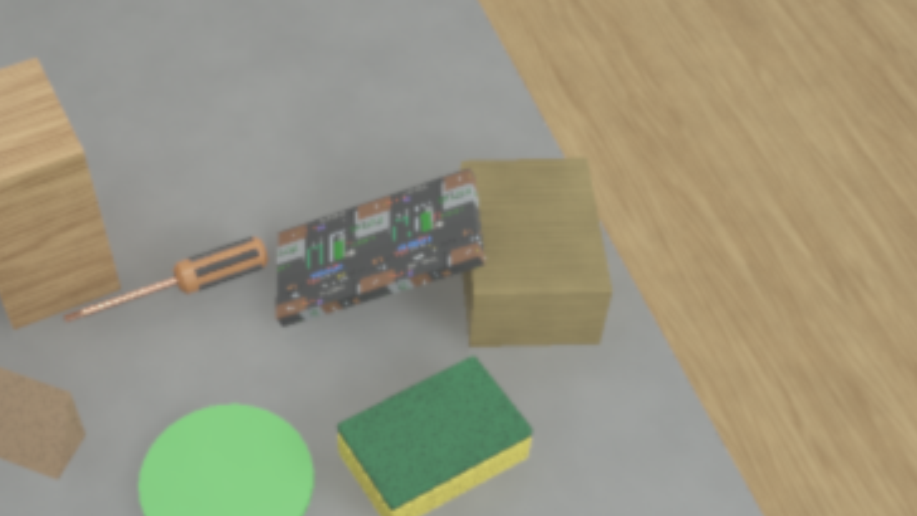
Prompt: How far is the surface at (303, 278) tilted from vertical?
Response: 65 deg

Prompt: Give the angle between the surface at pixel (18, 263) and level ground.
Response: 90 deg

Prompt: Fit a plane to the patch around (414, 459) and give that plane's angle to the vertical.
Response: 90 deg

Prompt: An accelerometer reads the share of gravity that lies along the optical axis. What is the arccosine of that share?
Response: 40 deg

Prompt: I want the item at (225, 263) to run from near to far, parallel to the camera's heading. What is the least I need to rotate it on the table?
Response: 59 deg

